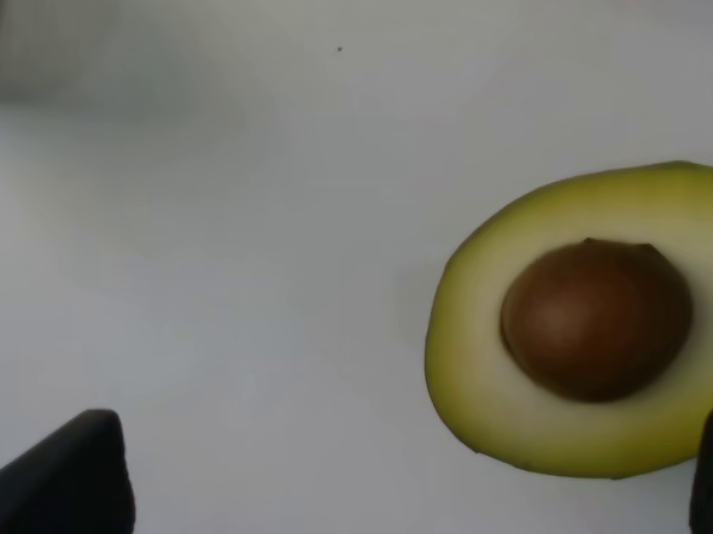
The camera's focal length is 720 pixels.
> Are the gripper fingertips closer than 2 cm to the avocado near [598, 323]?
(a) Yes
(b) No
b
